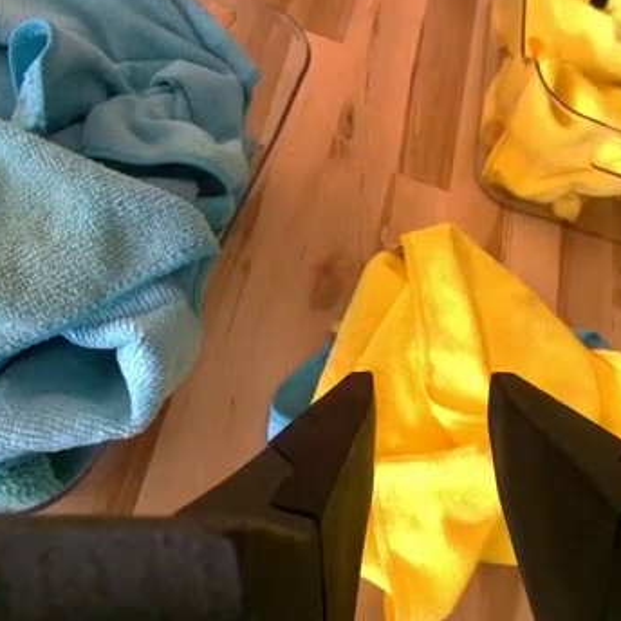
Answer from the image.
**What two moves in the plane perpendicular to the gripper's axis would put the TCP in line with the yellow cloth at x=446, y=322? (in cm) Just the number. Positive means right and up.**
+2.3, -6.7

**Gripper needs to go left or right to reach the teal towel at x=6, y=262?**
left

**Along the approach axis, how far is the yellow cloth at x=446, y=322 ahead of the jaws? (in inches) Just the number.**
8.2

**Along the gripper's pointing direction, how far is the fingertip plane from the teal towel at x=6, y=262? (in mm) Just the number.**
81

